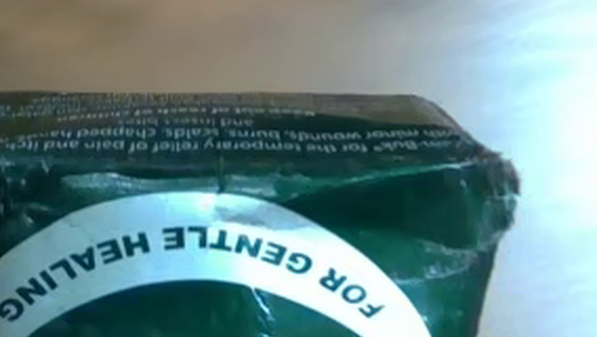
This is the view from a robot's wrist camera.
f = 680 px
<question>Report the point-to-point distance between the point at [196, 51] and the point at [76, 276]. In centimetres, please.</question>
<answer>About 14.7 centimeters, straight-line.</answer>
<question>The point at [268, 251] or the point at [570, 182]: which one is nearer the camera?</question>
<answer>The nearer one is the point at [268, 251].</answer>
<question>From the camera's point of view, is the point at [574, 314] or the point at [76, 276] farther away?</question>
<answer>The point at [574, 314] is deeper.</answer>
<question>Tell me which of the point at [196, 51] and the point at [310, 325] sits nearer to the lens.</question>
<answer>It's the point at [310, 325].</answer>
